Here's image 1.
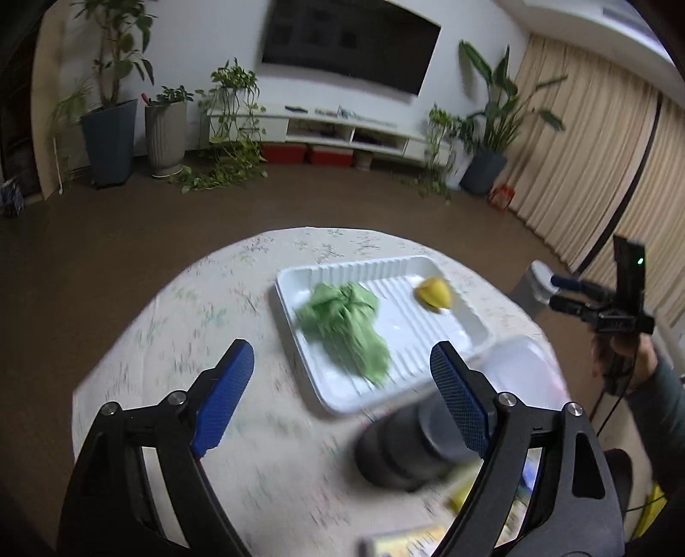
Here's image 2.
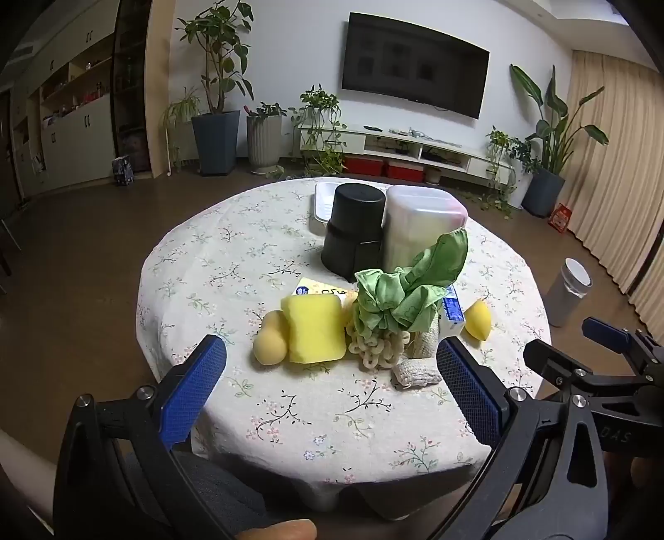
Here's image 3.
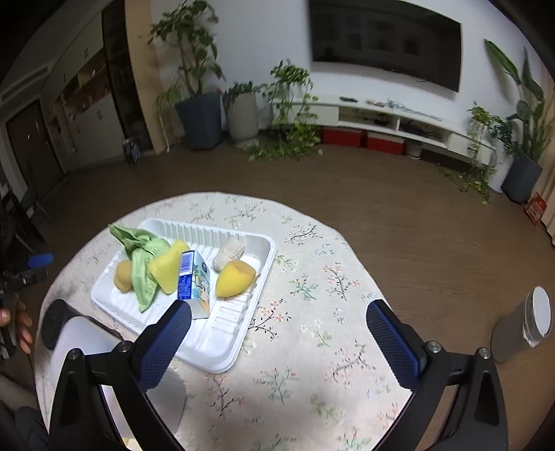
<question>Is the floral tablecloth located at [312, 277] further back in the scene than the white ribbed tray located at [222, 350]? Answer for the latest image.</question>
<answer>Yes</answer>
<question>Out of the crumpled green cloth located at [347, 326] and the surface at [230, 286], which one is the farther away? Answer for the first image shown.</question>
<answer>The surface at [230, 286]</answer>
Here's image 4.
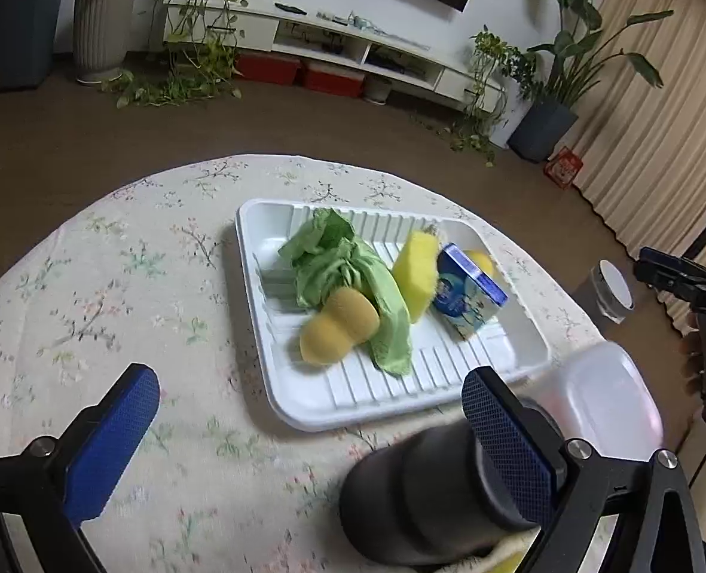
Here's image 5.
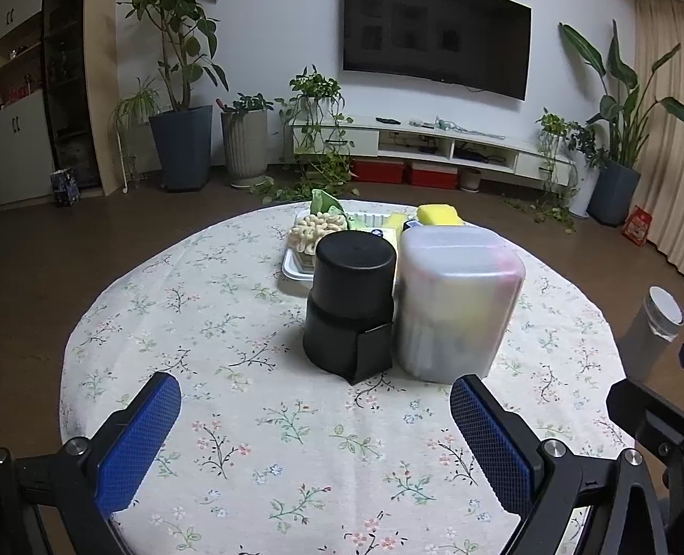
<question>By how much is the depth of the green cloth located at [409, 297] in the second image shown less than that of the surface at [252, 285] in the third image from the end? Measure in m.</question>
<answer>0.067 m</answer>
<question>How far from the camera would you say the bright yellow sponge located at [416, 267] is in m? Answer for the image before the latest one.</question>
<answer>0.292 m</answer>
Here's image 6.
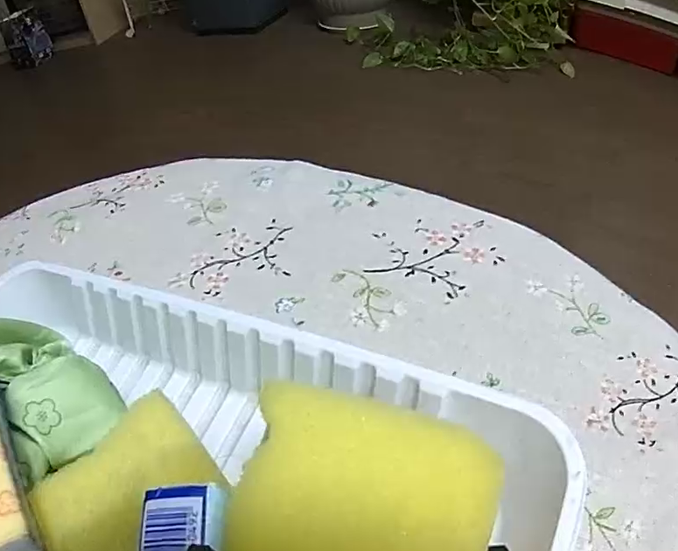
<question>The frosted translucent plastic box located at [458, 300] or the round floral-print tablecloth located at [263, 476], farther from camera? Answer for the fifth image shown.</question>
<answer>The frosted translucent plastic box</answer>
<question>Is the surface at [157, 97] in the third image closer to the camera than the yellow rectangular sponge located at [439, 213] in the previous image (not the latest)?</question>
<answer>No</answer>
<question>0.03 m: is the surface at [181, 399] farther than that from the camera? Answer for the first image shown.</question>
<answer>Yes</answer>
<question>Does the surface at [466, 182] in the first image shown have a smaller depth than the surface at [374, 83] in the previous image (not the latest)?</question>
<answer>No</answer>
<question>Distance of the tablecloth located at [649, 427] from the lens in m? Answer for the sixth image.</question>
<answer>0.180 m</answer>
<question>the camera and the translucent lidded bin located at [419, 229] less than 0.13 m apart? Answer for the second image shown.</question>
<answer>No</answer>
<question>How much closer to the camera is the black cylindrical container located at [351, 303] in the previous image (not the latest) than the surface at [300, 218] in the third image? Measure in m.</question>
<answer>0.103 m</answer>
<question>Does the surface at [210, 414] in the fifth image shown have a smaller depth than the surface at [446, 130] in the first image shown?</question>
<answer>Yes</answer>
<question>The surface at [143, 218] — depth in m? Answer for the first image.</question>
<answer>1.062 m</answer>
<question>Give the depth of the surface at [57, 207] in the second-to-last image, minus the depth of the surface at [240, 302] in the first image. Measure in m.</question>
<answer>1.472 m</answer>
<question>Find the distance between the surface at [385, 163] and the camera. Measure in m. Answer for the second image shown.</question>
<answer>2.145 m</answer>
